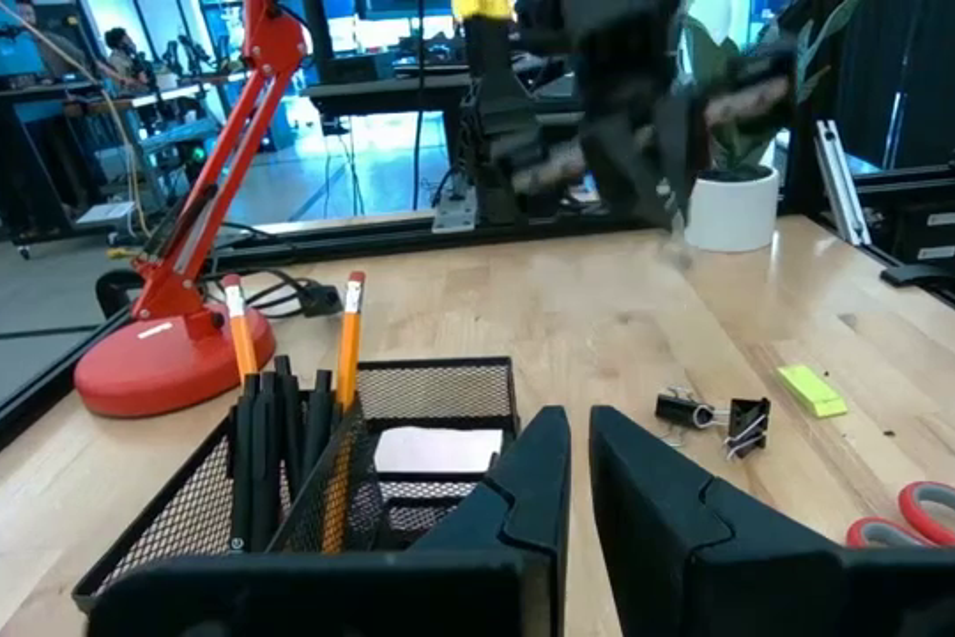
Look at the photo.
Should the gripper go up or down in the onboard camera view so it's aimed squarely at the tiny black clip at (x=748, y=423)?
Down, in the image.
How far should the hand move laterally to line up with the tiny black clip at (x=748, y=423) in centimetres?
About 11.7 centimetres right.
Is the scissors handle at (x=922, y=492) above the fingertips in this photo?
No.
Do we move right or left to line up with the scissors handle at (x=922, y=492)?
I'm going with right.
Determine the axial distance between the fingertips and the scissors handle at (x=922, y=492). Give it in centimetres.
I'd say 13.9 centimetres.
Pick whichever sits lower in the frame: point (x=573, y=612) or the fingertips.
Point (x=573, y=612) is lower in the frame.
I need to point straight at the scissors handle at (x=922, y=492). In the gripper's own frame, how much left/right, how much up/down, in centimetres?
Move 18.8 centimetres right and 11.8 centimetres down.
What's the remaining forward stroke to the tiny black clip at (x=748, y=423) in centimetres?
That'd be 18.4 centimetres.
